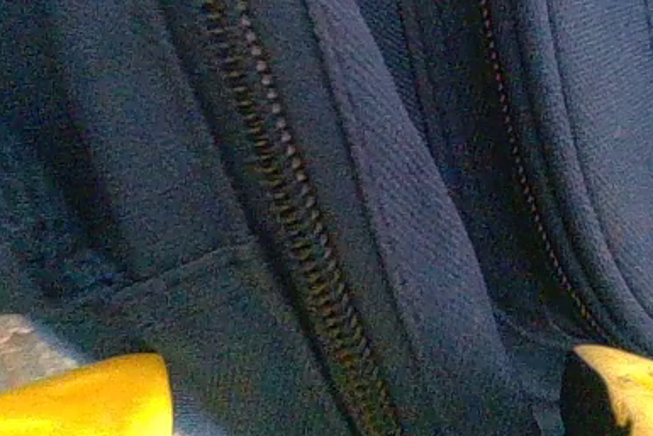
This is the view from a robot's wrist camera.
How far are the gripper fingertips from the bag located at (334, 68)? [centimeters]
4.7 centimeters
